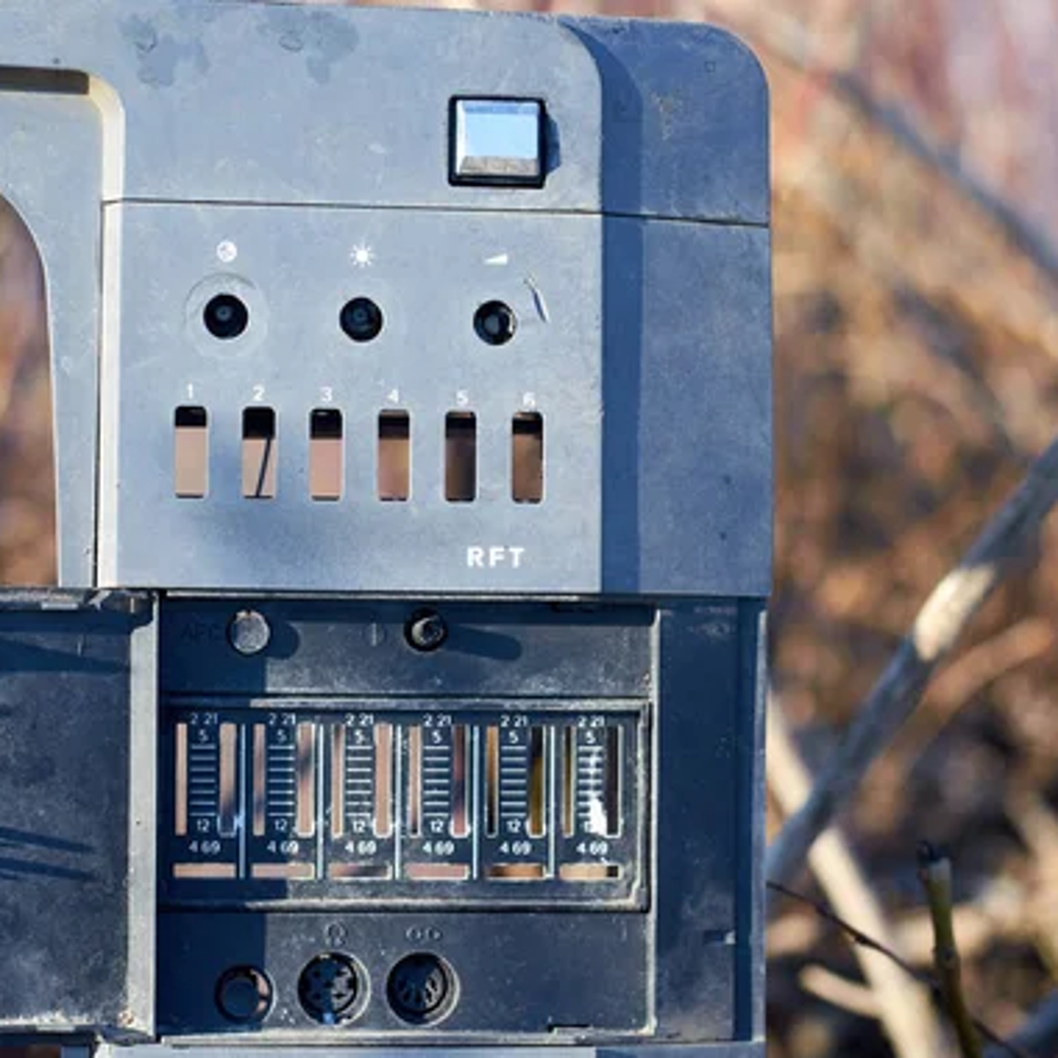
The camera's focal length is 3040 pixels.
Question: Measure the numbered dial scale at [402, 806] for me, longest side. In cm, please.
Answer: 9.9 centimeters

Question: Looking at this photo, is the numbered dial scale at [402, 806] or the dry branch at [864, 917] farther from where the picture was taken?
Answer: the dry branch

